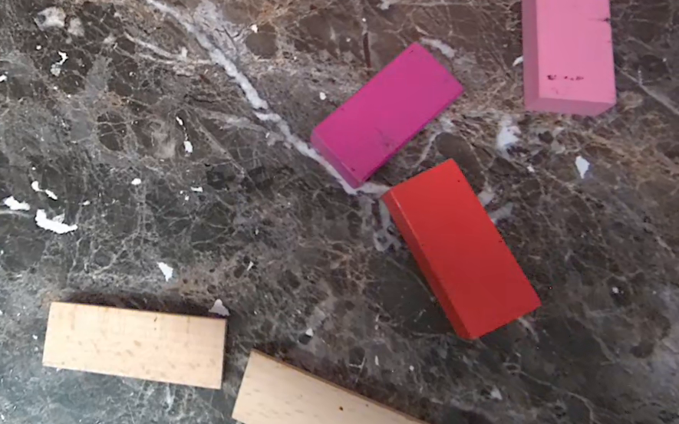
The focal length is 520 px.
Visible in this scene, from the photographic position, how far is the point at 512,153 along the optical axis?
25.7 cm

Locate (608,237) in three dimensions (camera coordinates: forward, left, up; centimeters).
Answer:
(25.7, -10.3, -0.7)

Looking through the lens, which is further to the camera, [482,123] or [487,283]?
[482,123]

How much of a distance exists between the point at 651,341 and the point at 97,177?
0.234 m

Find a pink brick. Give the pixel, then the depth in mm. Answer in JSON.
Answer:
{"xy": [568, 37], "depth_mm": 253}

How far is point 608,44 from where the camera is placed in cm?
25.4

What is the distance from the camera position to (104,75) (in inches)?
9.13

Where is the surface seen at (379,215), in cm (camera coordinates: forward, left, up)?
(24.3, -1.4, -0.1)

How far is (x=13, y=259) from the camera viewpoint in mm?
213

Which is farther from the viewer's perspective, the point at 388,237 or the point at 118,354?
the point at 388,237

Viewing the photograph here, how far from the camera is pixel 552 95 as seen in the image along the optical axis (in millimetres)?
248

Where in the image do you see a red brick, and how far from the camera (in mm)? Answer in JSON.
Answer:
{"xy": [459, 248], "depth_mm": 231}

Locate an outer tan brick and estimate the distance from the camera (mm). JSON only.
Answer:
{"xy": [134, 346], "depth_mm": 204}

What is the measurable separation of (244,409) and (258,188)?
0.280 feet

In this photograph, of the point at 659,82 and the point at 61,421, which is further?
the point at 659,82

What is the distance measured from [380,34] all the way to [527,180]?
86 millimetres

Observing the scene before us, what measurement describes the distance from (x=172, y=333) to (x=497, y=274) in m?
0.129

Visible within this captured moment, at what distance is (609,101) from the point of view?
251 millimetres

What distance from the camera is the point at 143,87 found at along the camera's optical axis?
23.4 centimetres

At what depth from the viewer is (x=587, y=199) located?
0.259 m
